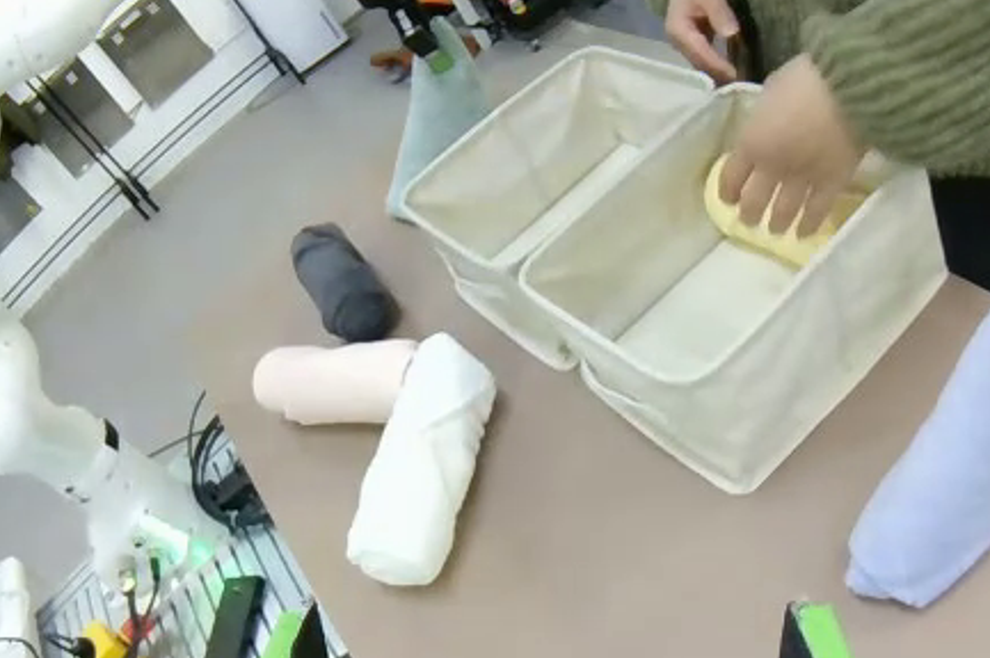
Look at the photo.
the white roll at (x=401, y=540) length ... 8.6in
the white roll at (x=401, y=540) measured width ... 3.2in
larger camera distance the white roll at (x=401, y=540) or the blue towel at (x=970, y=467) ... the white roll
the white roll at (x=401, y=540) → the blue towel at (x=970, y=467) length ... 16.7in
